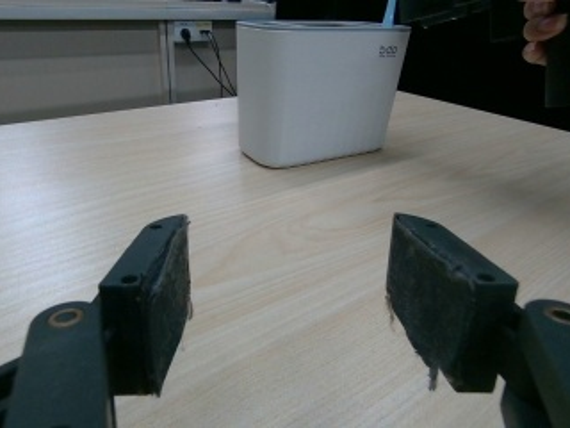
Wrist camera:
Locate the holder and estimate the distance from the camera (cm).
x=317, y=88, 31.4 cm
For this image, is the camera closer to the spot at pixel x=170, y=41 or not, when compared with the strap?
There isn't a strap in this view.
